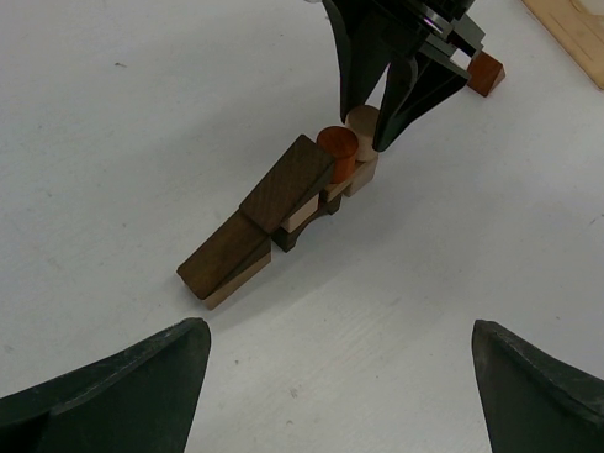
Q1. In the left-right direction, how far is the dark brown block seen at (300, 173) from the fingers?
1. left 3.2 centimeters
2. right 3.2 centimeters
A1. 1.

